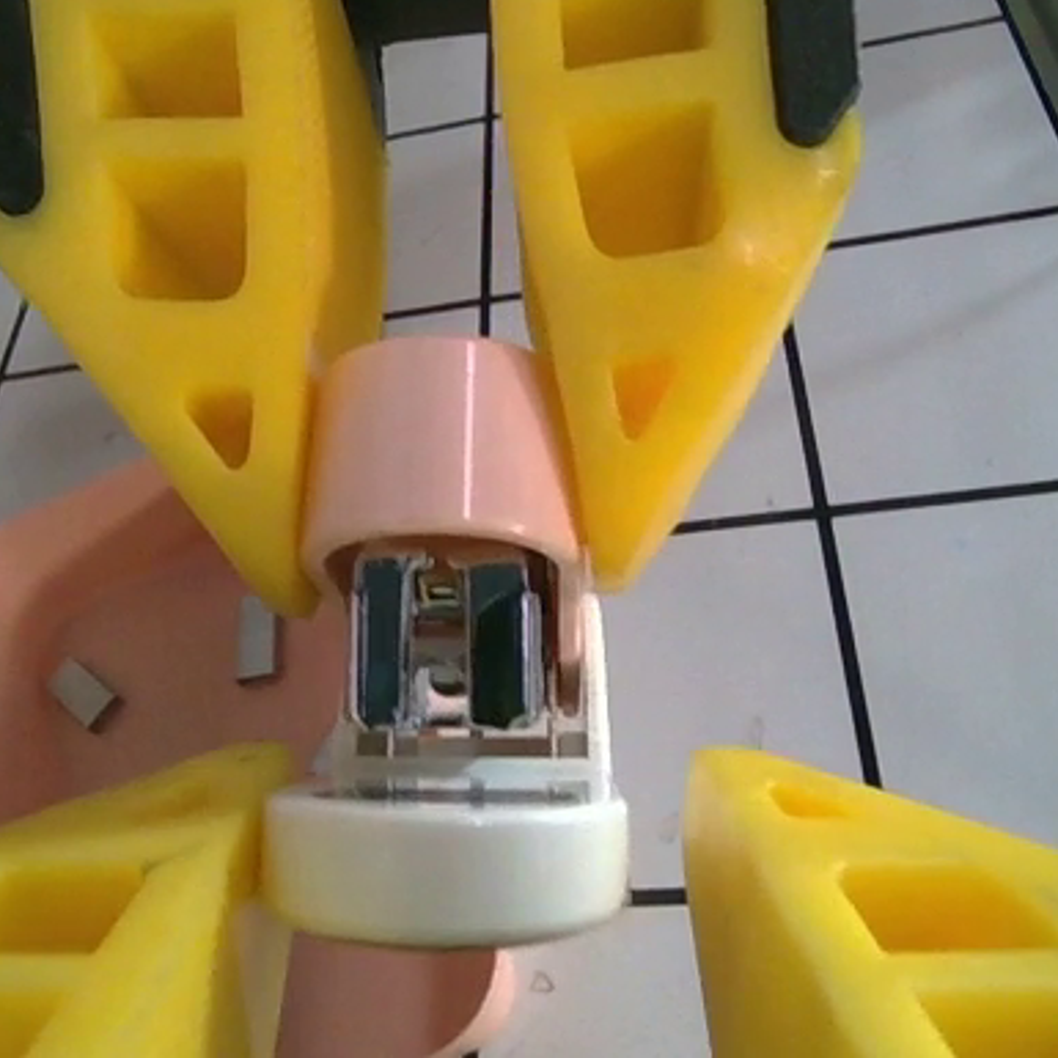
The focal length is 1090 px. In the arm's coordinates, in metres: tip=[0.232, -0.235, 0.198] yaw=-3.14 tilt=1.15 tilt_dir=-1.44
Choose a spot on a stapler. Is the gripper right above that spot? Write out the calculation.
Stapler: at (452, 647)
Where the gripper would land: (492, 800)
Gap right in the picture ≈ 0.003 m
Gap up in the picture ≈ 0.003 m
Picture right, in the arm's axes = (cos(yaw), sin(yaw)) = (cos(-3.14), sin(-3.14)) = (-1.000, -0.002)
Picture up, in the arm's axes = (-sin(yaw), cos(yaw)) = (0.002, -1.000)
Move = gap right * picture right + gap up * picture up = 0.003 * (-1.000, -0.002) + 0.003 * (0.002, -1.000) = (-0.003, -0.003) m
Target = tip + move = (0.232, -0.235) + (-0.003, -0.003) = (0.229, -0.238) m
Length of the move = sqrt((-0.003)^2 + (-0.003)^2) = 0.004 m
Lined up (within 0.02 m)? 0.004 < 0.02, so yes
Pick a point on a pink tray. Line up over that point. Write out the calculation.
Pink tray: at (42, 619)
Where the gripper would land: (492, 800)
Gap right in the picture ≈ -0.194 m
Gap up in the picture ≈ 0.126 m
Picture right, in the arm's axes = (cos(yaw), sin(yaw)) = (cos(-3.14), sin(-3.14)) = (-1.000, -0.002)
Picture up, in the arm's axes = (-sin(yaw), cos(yaw)) = (0.002, -1.000)
Move = gap right * picture right + gap up * picture up = -0.194 * (-1.000, -0.002) + 0.126 * (0.002, -1.000) = (0.194, -0.126) m
Target = tip + move = (0.232, -0.235) + (0.194, -0.126) = (0.426, -0.361) m
Length of the move = sqrt(0.194^2 + (-0.126)^2) = 0.231 m
Lined up already (within 0.02 m)? 0.231 >= 0.02, so no
